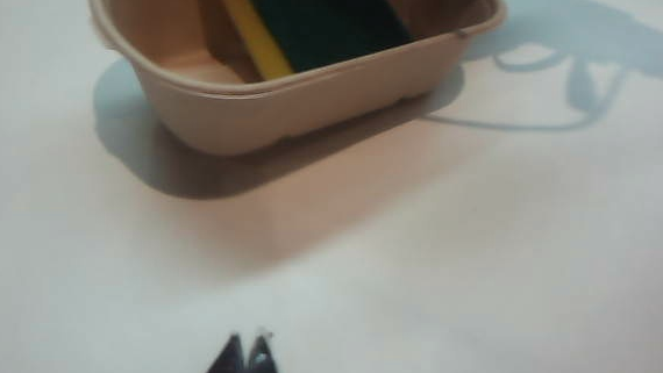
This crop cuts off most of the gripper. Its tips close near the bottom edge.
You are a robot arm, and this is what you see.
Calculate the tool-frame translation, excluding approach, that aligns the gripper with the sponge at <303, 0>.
0.9 centimetres right, then 2.0 centimetres up.
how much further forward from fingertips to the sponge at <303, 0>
18.2 centimetres.
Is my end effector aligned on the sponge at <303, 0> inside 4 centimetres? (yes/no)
Yes.
